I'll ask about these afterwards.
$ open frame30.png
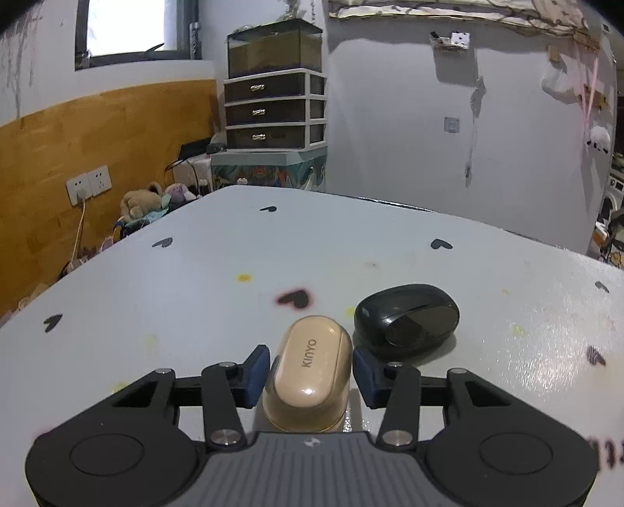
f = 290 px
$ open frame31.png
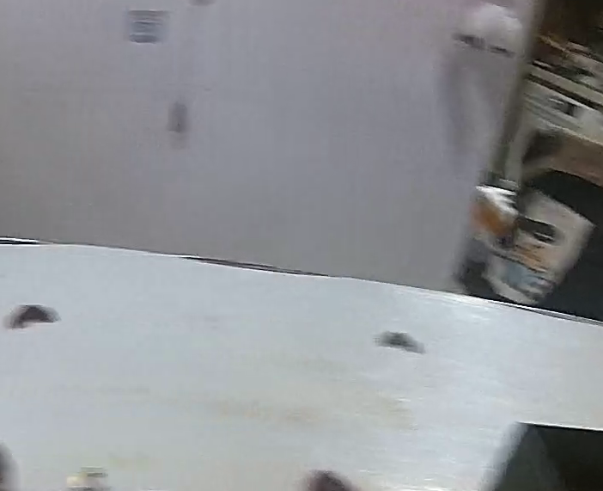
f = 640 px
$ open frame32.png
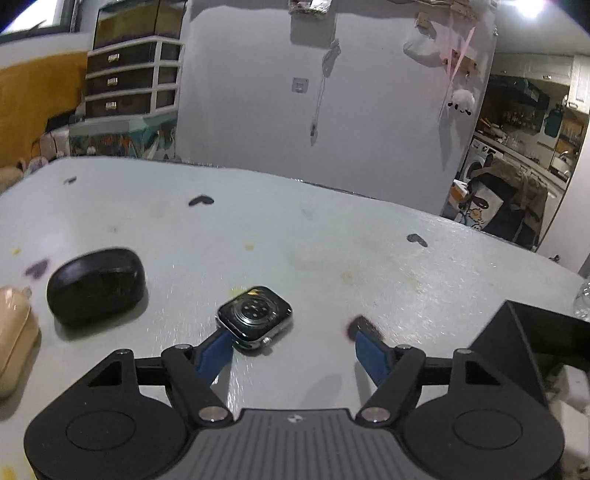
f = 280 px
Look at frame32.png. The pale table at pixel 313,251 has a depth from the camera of 9.8 in.
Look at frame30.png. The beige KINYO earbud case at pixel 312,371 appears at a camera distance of 5.5 in.
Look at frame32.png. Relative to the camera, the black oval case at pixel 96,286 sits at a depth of 5.5 in.
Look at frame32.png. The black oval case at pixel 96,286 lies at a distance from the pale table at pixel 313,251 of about 7.1 in.
